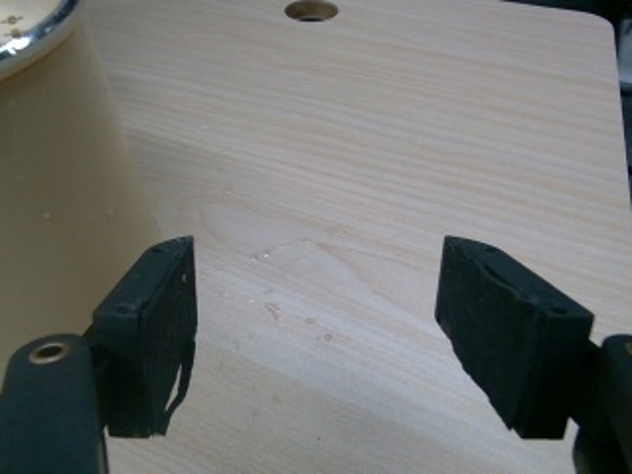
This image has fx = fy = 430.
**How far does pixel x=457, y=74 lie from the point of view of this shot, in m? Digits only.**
0.332

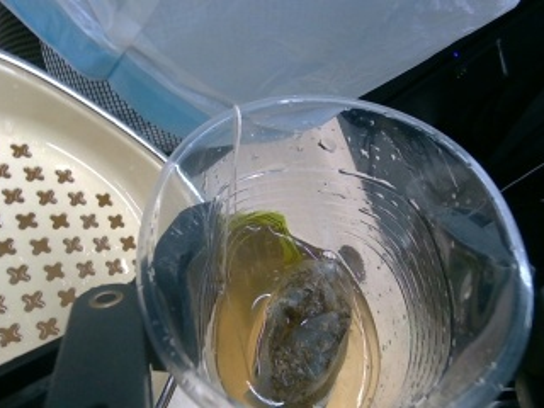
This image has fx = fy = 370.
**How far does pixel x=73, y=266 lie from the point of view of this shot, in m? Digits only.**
0.150

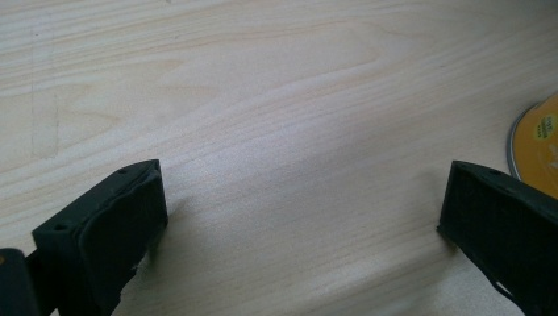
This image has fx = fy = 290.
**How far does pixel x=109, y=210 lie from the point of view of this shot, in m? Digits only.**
0.063

